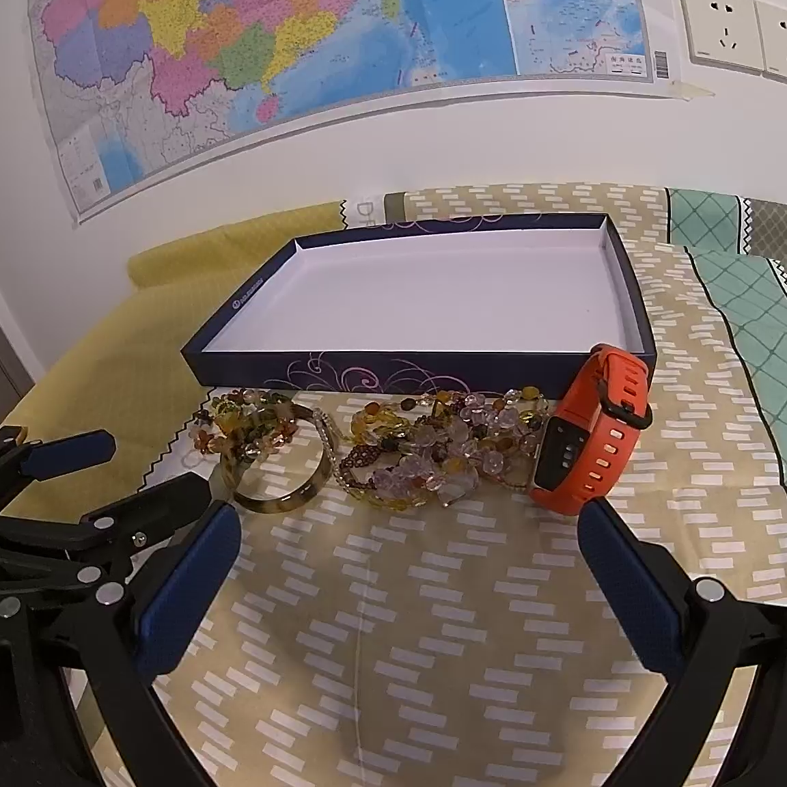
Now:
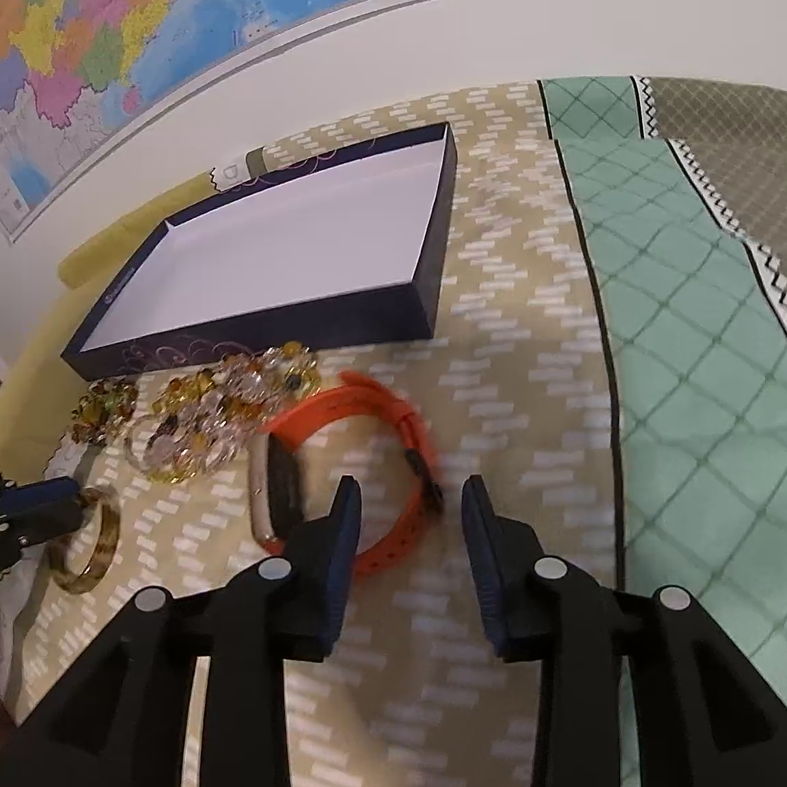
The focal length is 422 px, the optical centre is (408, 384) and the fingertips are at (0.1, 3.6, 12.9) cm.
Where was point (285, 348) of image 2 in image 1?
[524, 391]
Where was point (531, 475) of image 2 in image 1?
[742, 501]
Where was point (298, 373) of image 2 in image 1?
[539, 416]
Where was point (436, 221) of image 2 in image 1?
[637, 306]
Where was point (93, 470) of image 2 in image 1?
[245, 483]
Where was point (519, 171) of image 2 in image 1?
[663, 270]
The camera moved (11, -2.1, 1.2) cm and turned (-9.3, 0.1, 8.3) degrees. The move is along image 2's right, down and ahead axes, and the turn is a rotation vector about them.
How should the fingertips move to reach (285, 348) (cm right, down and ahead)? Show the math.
In image 1: (524, 391)
Lens distortion: small
With the camera's turn undone = (524, 391) rotated by (9.3, -0.1, -8.3) degrees = (520, 305)
Disparity in x = 520 - 285 = 235 px
Pixels from centre = 520 - 408 = 112 px
Depth = (focal length · move right - pixels from centre · move ahead) / disparity = (422 · 11 - 112 · 1.2) / 235 = (4642 - 134.4) / 235 = 4507.6 / 235 = 19.2 cm
Right of the camera ≈ -5.8 cm
Down from the camera ≈ -1.7 cm
From the fingertips = (right, down, depth) - fingertips = (-5.8, -1.7, 19.2) - (0.1, 3.6, 12.9) = (-5.9, -5.3, 6.3) cm
Between the fingers? no
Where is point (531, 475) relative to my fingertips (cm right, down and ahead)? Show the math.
In image 1: (742, 501)
Lens distortion: too large to triangulate
Depth by eye ≈ 12.7 cm
Right of the camera ≈ 3.9 cm
Down from the camera ≈ 2.9 cm
From the fingertips = (right, down, depth) - fingertips = (3.9, 2.9, 12.7) - (0.1, 3.6, 12.9) = (3.8, -0.7, -0.2) cm
Between the fingers? maybe
